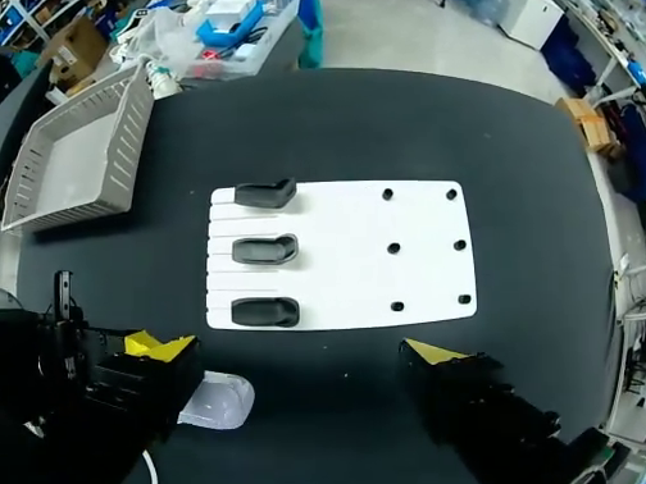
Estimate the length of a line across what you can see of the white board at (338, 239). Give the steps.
Physical size: about 15.8 cm
Opposite edges: (336, 182), (342, 327)
Apparent size = sqrt((342 - 336)^2 + (327 - 182)^2) = 145 px
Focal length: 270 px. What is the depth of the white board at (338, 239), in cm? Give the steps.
Distance = focal length * physical size / apparent size = 270 * 15.8 / 145 = 29.4 cm
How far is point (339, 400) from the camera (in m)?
0.255
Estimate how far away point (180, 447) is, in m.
0.251
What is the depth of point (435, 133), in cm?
30.9
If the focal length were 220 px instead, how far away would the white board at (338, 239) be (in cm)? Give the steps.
Distance = focal length * physical size / apparent size = 220 * 15.8 / 145 = 24.0 cm
